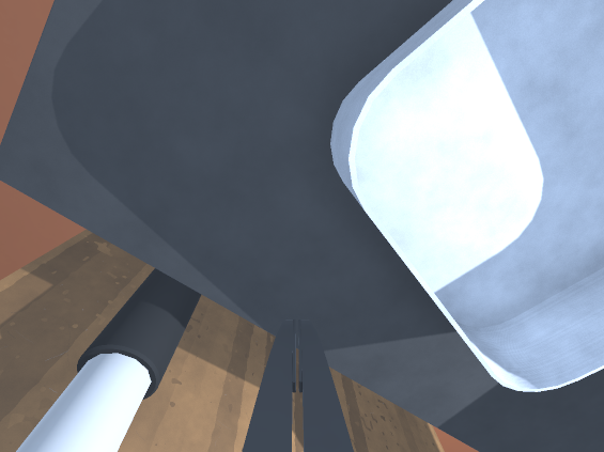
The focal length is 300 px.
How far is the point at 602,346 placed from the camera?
0.266 metres

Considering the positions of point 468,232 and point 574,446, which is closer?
point 468,232

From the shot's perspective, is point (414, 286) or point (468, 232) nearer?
point (468, 232)

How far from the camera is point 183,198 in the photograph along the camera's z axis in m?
0.274

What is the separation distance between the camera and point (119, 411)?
0.880 ft

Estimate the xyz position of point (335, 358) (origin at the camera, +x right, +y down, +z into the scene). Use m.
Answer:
(0.040, 0.162, 0.352)

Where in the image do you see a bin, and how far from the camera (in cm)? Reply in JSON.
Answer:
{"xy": [513, 172], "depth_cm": 27.5}

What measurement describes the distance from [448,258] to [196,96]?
0.281m

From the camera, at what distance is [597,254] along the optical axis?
1.018 feet

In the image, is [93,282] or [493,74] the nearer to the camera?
[493,74]

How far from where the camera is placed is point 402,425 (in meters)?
0.748

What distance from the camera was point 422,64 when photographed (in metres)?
0.240

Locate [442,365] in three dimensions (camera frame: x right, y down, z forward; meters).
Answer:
(0.175, 0.176, 0.364)

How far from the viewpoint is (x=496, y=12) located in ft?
0.754

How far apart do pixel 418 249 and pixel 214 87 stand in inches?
9.42

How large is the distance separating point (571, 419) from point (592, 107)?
1.406 ft

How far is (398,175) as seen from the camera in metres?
0.271

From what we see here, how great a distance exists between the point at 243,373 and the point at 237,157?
0.451 metres
